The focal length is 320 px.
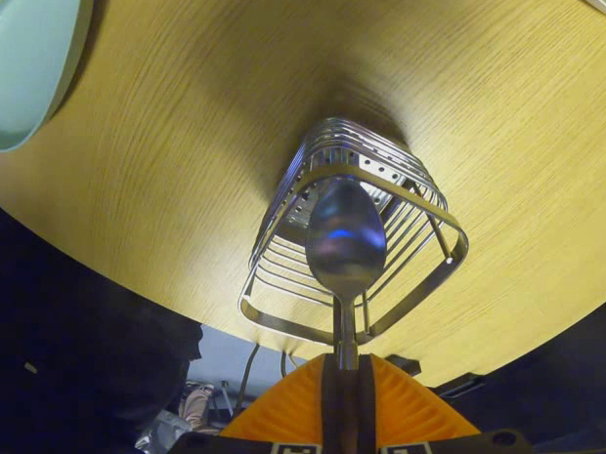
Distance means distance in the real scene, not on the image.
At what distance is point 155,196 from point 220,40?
13.3 cm

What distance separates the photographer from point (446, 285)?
0.826ft

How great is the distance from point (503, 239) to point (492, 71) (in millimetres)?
149

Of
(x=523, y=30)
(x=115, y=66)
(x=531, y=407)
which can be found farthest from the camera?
(x=531, y=407)

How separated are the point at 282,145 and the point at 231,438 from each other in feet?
0.58

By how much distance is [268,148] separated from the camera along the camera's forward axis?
0.641 feet

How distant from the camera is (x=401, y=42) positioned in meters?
0.15

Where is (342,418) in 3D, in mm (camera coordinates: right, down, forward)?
(10, 73, 88)

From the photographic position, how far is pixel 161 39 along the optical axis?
6.20 inches

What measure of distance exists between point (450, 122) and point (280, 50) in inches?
4.50

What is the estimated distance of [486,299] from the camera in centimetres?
26.2

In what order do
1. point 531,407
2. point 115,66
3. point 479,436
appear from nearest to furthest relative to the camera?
point 479,436
point 115,66
point 531,407

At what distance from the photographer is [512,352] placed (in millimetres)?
327

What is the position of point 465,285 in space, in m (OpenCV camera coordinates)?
(0.142, 0.060, 0.252)

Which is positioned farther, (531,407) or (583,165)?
(531,407)

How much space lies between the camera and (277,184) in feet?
0.68

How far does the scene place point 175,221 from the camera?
9.20 inches

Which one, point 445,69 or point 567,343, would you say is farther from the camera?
point 567,343

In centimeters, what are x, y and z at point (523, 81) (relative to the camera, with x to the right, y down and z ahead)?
(13.4, -10.9, 14.7)

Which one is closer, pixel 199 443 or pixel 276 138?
pixel 199 443

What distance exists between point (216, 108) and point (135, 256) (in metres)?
0.17

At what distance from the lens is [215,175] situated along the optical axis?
0.21 meters

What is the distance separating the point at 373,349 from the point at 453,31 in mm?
331
